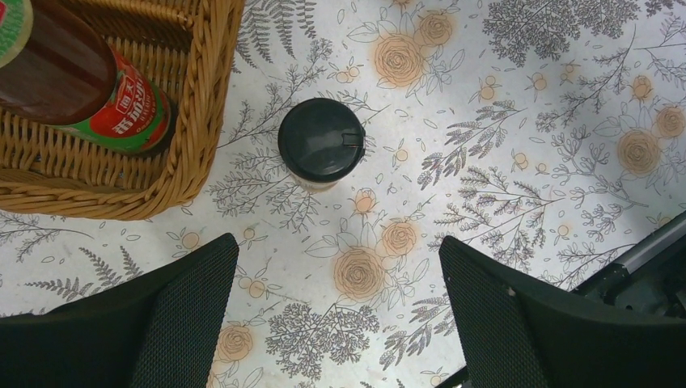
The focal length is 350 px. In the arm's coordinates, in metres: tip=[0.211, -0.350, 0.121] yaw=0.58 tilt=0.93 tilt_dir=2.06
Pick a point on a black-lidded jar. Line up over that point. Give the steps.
Black-lidded jar: at (320, 131)
Going straight down, the gripper lands at: (324, 230)
Error right in the image ≈ -0.008 m
Error up in the image ≈ 0.050 m
Image right, in the arm's axes = (cos(yaw), sin(yaw)) = (cos(0.58), sin(0.58)) = (0.836, 0.548)
Image up, in the arm's axes = (-sin(yaw), cos(yaw)) = (-0.548, 0.836)
Move = error right · image right + error up · image up = -0.008 · (0.836, 0.548) + 0.050 · (-0.548, 0.836) = (-0.034, 0.037) m
Target = tip + move = (0.211, -0.350) + (-0.034, 0.037) = (0.177, -0.313) m
Length of the move = √((-0.034)² + 0.037²) = 0.050 m
Lined up before moving (within 0.02 m)? 0.050 ≥ 0.02, so no
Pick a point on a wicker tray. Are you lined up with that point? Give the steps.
Wicker tray: at (53, 186)
Going straight down, the gripper lands at: (324, 230)
Error right in the image ≈ -0.162 m
Error up in the image ≈ 0.028 m
Image right, in the arm's axes = (cos(yaw), sin(yaw)) = (cos(0.58), sin(0.58)) = (0.836, 0.548)
Image up, in the arm's axes = (-sin(yaw), cos(yaw)) = (-0.548, 0.836)
Move = error right · image right + error up · image up = -0.162 · (0.836, 0.548) + 0.028 · (-0.548, 0.836) = (-0.151, -0.065) m
Target = tip + move = (0.211, -0.350) + (-0.151, -0.065) = (0.060, -0.415) m
Length of the move = √((-0.151)² + (-0.065)²) = 0.164 m
Lined up (within 0.02 m)? 0.164 ≥ 0.02, so no
